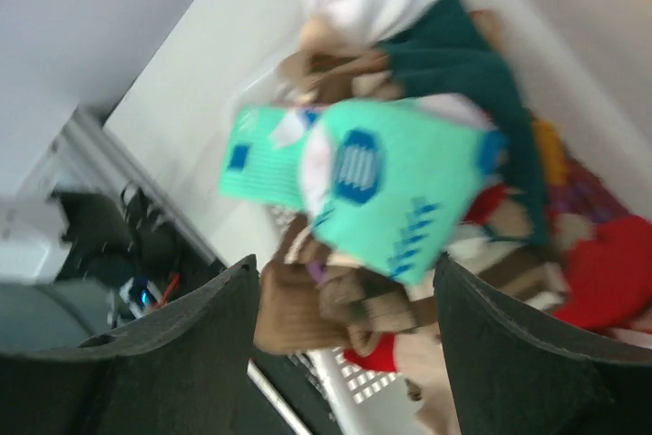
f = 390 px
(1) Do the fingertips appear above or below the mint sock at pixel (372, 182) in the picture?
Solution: below
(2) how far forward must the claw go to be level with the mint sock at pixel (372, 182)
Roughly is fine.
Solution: about 8 cm
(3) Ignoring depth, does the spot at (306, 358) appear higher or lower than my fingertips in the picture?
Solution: lower
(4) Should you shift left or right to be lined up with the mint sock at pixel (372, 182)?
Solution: right
